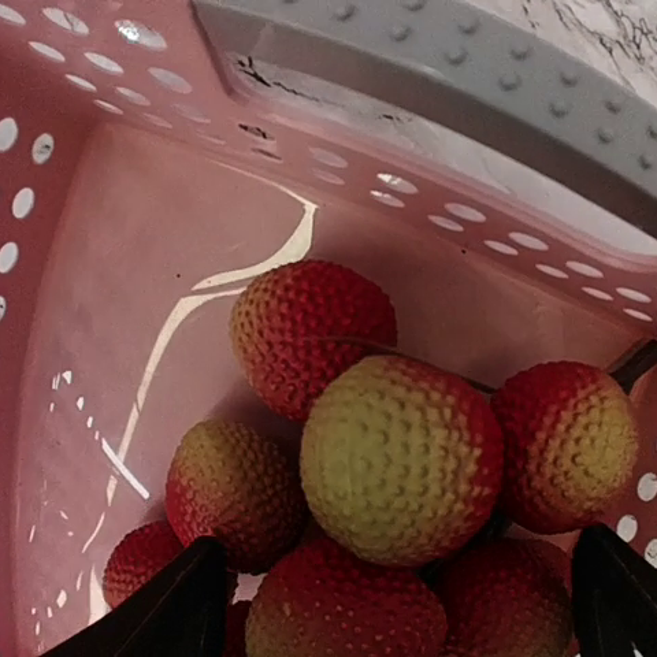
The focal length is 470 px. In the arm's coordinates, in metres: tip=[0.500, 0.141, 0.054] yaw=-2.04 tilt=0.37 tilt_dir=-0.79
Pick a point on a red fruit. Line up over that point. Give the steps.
Red fruit: pixel (310, 300)
Going straight down, the gripper lands at: (396, 563)
Gap right in the image ≈ -0.016 m
Gap up in the image ≈ 0.056 m
Image right, in the arm's axes = (cos(yaw), sin(yaw)) = (cos(-2.04), sin(-2.04)) = (-0.452, -0.892)
Image up, in the arm's axes = (-sin(yaw), cos(yaw)) = (0.892, -0.452)
Move = gap right · image right + gap up · image up = -0.016 · (-0.452, -0.892) + 0.056 · (0.892, -0.452) = (0.057, -0.011) m
Goal = tip + move = (0.500, 0.141) + (0.057, -0.011) = (0.557, 0.130) m
Length of the move = √(0.057² + (-0.011)²) = 0.058 m
Lined up to begin with (within 0.02 m)? 0.058 ≥ 0.02, so no
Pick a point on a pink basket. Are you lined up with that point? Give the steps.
Pink basket: pixel (145, 174)
Going straight down, the gripper lands at: (396, 563)
Gap right in the image ≈ -0.065 m
Gap up in the image ≈ 0.091 m
Image right, in the arm's axes = (cos(yaw), sin(yaw)) = (cos(-2.04), sin(-2.04)) = (-0.452, -0.892)
Image up, in the arm's axes = (-sin(yaw), cos(yaw)) = (0.892, -0.452)
Move = gap right · image right + gap up · image up = -0.065 · (-0.452, -0.892) + 0.091 · (0.892, -0.452) = (0.111, 0.017) m
Goal = tip + move = (0.500, 0.141) + (0.111, 0.017) = (0.611, 0.158) m
Length of the move = √(0.111² + 0.017²) = 0.112 m
Lined up (within 0.02 m)? 0.112 ≥ 0.02, so no
